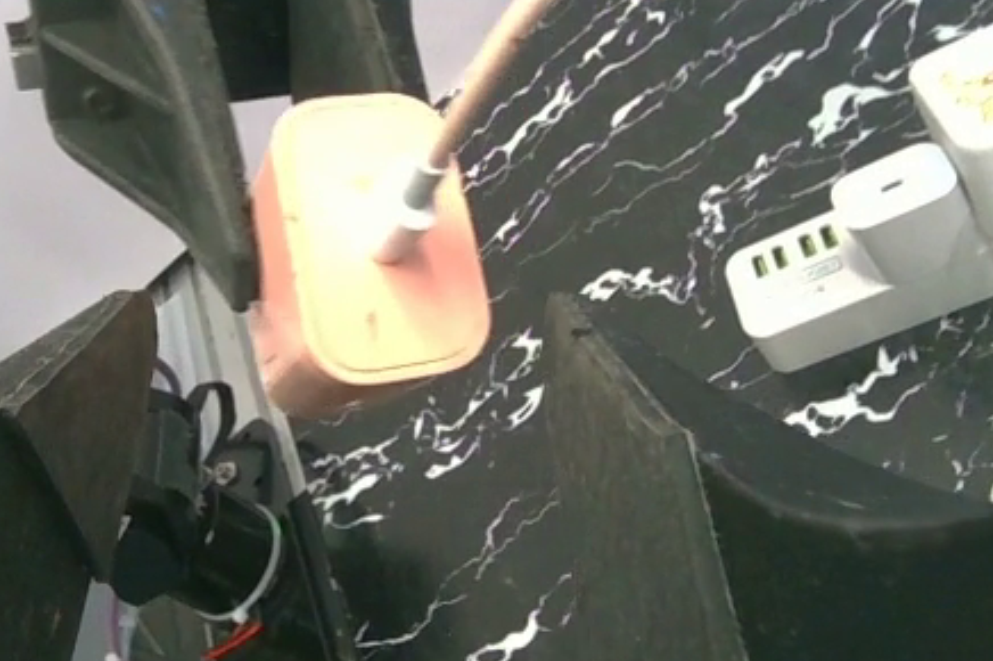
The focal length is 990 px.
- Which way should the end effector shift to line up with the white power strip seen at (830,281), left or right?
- Right.
